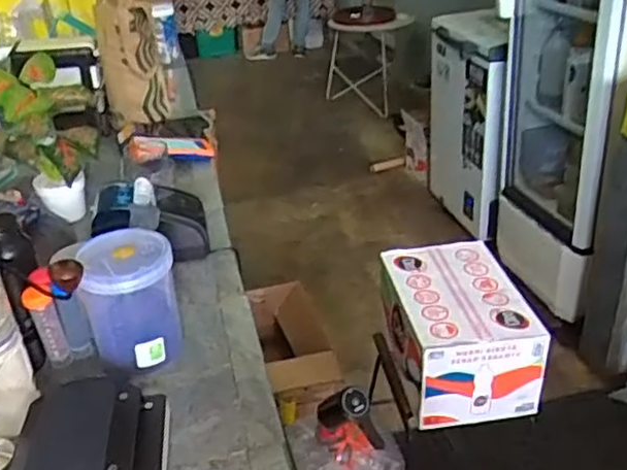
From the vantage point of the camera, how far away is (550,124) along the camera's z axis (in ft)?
8.520

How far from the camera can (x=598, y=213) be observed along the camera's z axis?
7.892 ft

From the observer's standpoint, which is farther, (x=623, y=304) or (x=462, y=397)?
(x=623, y=304)

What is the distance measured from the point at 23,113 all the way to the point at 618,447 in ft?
5.923

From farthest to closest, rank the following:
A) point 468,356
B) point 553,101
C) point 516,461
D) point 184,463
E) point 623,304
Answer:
point 553,101 > point 623,304 > point 516,461 > point 468,356 > point 184,463

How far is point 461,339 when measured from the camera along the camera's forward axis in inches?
56.36

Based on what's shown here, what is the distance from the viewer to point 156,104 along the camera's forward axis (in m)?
1.724

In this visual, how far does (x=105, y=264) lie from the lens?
0.866m

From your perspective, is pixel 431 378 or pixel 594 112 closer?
pixel 431 378

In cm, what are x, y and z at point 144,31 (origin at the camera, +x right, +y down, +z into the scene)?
(-41.4, -49.9, 164.1)

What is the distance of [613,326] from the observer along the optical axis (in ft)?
7.597

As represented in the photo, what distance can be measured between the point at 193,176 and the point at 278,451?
773 millimetres

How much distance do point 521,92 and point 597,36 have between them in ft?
1.895

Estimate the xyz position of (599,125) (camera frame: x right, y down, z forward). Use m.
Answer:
(0.967, -0.371, 2.279)

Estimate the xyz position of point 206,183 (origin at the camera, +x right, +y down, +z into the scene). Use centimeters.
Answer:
(-22.1, -10.5, 138.4)

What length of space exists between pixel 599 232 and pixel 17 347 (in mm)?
2151

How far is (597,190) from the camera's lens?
2.385 metres

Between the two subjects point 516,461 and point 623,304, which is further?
point 623,304

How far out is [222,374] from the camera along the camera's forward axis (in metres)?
0.858

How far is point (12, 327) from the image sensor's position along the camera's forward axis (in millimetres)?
757

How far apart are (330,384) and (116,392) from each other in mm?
1262

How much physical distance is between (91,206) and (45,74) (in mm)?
255

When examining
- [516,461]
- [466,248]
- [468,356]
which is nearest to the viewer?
[468,356]
